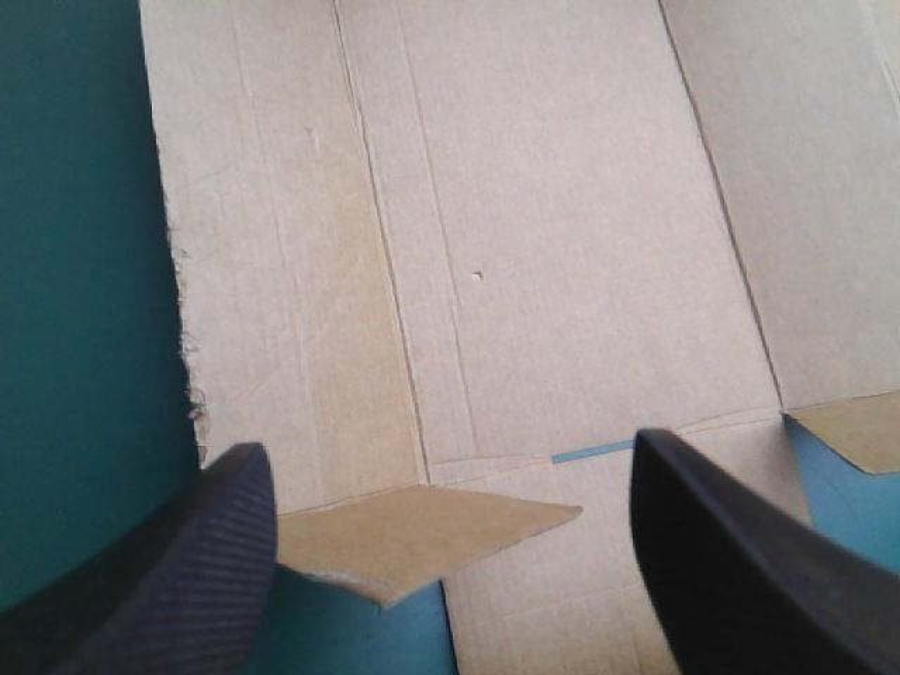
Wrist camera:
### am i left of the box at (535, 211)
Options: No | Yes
Yes

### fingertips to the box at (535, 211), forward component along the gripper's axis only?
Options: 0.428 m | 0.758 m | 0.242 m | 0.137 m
0.242 m

